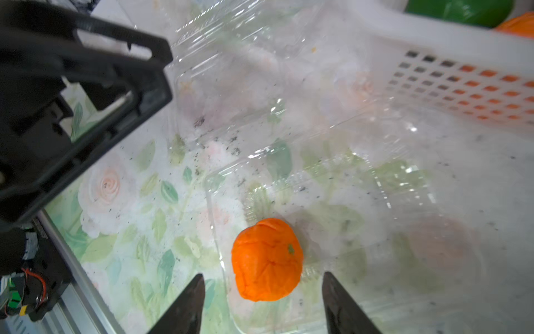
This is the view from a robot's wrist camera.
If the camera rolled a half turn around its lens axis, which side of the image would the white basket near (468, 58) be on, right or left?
left
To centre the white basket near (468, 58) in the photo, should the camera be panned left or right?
right
